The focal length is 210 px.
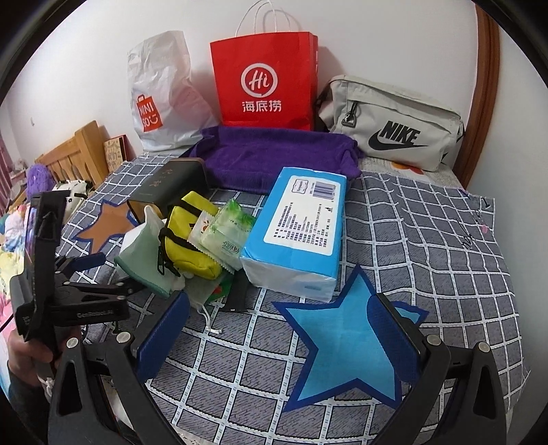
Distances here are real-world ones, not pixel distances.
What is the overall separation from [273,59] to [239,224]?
374 millimetres

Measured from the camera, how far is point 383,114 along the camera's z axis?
1.165ft

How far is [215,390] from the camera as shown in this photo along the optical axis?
0.148 metres

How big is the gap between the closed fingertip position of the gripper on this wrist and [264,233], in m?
0.082

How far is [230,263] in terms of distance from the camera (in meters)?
0.217

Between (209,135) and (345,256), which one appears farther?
(209,135)

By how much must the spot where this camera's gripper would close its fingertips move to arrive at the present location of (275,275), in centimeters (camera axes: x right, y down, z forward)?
(-0.4, 0.3, 6.5)

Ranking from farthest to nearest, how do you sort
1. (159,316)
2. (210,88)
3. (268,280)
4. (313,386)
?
1. (210,88)
2. (268,280)
3. (313,386)
4. (159,316)

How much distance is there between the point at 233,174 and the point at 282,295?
0.676 feet

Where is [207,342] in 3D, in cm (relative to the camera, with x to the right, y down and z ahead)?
(-7.1, 10.8, 18.0)

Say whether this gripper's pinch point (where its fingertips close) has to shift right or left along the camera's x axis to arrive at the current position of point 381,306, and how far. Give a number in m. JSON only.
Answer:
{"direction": "right", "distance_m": 0.050}

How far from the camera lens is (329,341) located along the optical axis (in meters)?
0.179

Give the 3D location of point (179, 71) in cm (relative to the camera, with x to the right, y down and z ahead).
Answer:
(-22.7, -37.0, 33.8)

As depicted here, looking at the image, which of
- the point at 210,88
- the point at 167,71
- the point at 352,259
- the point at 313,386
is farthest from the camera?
the point at 210,88

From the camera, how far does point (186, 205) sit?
233 mm

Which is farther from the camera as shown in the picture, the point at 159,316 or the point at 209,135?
the point at 209,135

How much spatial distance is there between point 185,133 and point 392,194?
0.487m

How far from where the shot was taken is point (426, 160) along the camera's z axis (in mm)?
382

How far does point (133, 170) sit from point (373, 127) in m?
0.581

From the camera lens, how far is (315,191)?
240mm

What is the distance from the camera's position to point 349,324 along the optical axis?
0.188m

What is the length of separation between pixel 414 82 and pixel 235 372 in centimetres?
70.0

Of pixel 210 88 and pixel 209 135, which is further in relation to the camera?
pixel 210 88

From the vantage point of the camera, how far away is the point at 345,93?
1.220 feet

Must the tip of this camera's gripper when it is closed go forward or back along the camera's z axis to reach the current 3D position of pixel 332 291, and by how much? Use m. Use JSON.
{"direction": "forward", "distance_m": 0.061}

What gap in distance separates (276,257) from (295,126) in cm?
37.8

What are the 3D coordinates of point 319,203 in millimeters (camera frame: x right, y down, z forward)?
(45, -32, 227)
